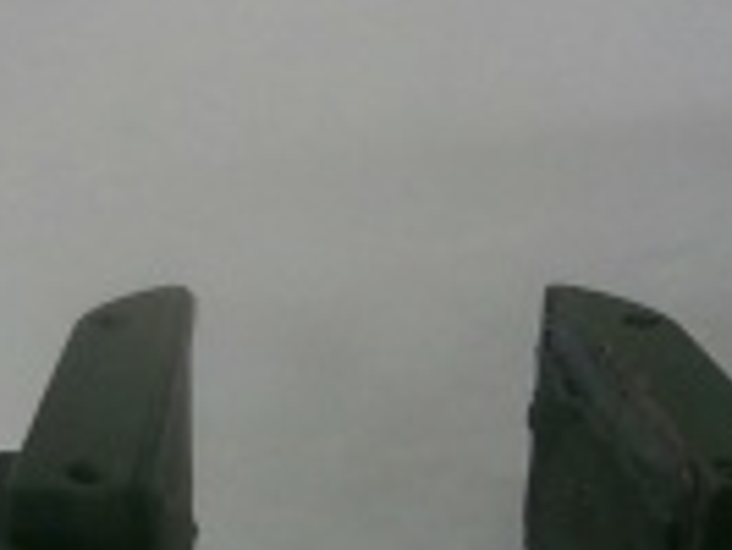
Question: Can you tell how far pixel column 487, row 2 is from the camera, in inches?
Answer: about 6.4in

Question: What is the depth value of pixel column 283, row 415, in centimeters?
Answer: about 13.6cm

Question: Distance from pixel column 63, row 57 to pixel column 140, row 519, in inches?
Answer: about 4.9in

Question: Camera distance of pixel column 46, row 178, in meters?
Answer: about 0.167m

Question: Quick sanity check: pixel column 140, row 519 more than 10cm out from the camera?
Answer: no

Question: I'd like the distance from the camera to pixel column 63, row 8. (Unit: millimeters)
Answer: about 187mm

